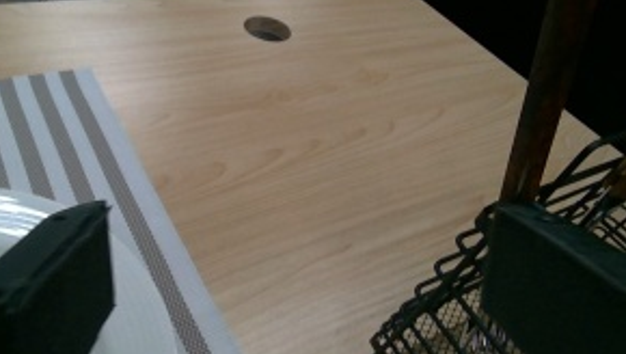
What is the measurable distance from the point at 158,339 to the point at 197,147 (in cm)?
16.9

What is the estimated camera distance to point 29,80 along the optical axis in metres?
0.34

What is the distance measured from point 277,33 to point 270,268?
0.28 metres

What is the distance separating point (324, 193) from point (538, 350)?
25.6 cm

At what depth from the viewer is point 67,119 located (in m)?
0.32

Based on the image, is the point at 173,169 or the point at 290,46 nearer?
the point at 173,169

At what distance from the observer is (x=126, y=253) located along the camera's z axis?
8.69 inches

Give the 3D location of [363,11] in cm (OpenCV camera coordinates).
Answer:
(5.6, -19.1, 56.5)

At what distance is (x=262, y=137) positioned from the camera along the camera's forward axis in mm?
364

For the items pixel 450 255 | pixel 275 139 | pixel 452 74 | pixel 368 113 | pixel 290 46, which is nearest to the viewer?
pixel 450 255

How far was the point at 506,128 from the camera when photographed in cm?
46.5

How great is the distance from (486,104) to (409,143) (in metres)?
0.13

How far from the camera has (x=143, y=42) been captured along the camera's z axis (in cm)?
41.3

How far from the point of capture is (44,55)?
0.36 m

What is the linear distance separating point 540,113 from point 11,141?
306 millimetres

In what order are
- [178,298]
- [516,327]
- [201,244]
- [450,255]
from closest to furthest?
[516,327] < [178,298] < [201,244] < [450,255]

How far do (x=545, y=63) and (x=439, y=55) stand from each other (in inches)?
16.60

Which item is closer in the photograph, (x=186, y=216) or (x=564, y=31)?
(x=564, y=31)

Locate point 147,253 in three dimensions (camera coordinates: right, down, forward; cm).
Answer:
(-9.7, 4.5, 26.4)

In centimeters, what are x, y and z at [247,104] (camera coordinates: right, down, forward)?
(-5.6, -6.0, 38.8)

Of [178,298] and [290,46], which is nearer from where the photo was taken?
[178,298]

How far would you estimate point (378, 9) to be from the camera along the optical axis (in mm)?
581

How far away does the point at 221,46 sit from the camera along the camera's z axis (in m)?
0.44
